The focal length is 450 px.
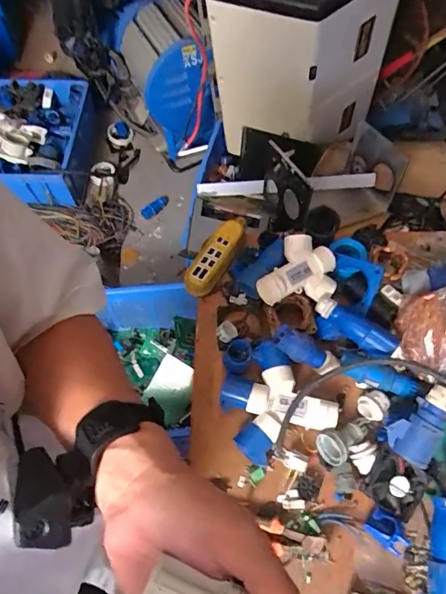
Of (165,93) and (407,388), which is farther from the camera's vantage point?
(165,93)

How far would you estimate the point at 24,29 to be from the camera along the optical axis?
2.17 meters

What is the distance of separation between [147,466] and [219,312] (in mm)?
594

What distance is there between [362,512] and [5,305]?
62.9cm

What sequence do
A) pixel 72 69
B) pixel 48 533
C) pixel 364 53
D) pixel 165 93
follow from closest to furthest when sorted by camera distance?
pixel 48 533
pixel 364 53
pixel 165 93
pixel 72 69

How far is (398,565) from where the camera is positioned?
2.179ft

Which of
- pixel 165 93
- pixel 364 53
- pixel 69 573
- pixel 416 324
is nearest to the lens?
pixel 69 573

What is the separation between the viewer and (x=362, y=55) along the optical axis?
1154 millimetres

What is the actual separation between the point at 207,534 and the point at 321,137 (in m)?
1.32

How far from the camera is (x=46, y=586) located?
0.38 metres

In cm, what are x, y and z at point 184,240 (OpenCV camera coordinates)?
(-11.1, -16.3, 129.5)

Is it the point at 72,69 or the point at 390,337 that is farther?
the point at 72,69

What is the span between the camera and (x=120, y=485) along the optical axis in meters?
0.25

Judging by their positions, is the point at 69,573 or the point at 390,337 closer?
the point at 69,573

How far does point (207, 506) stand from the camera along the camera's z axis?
225 mm

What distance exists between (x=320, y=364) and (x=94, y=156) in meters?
1.65

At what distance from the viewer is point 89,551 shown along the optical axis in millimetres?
414

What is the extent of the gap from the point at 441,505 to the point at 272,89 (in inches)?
40.52

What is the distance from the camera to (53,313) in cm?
35.7

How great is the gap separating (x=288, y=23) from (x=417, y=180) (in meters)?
0.62

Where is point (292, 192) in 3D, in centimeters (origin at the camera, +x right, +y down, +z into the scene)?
(17.7, -26.6, 114.4)

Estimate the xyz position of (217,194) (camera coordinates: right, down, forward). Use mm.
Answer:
(-17, -301, 1317)

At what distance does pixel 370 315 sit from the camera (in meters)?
0.82
